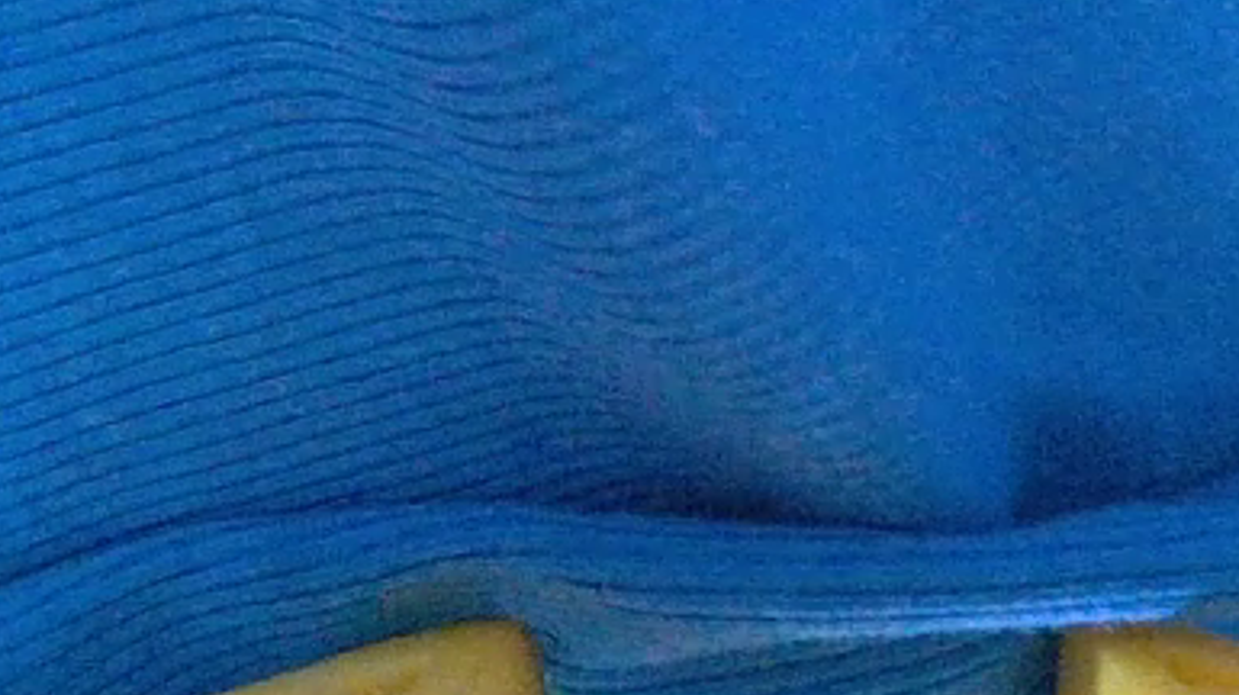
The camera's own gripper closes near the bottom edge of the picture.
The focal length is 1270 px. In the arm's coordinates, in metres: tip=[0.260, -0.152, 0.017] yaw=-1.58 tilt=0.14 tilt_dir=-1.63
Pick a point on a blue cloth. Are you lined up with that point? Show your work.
Blue cloth: at (806, 69)
Going straight down, the gripper lands at: (793, 678)
Offset right in the image ≈ 0.001 m
Offset up in the image ≈ 0.047 m
Image right, in the arm's axes = (cos(yaw), sin(yaw)) = (cos(-1.58), sin(-1.58)) = (-0.009, -1.000)
Image up, in the arm's axes = (-sin(yaw), cos(yaw)) = (1.000, -0.009)
Move = offset right × image right + offset up × image up = 0.001 × (-0.009, -1.000) + 0.047 × (1.000, -0.009) = (0.047, -0.001) m
New position = tip + move = (0.260, -0.152) + (0.047, -0.001) = (0.307, -0.153) m
Length of the move = √(0.047² + (-0.001)²) = 0.047 m
Lined up (within 0.02 m)? 0.047 ≥ 0.02, so no
